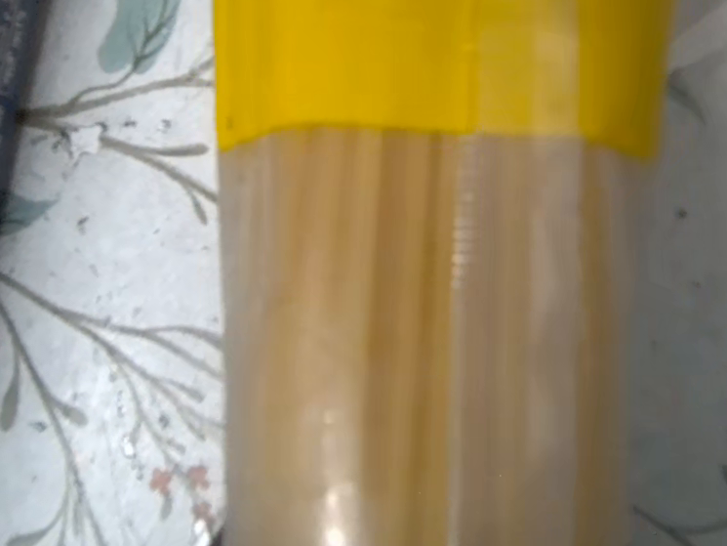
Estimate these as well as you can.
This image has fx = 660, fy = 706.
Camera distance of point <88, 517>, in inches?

About 4.8 in.

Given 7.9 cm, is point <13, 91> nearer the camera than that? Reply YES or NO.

NO.

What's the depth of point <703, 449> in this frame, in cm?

About 10.4 cm.

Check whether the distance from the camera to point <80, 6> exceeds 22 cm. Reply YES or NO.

NO.

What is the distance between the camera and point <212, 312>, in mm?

About 114 mm.

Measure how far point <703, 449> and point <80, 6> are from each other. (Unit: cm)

About 12.3 cm.

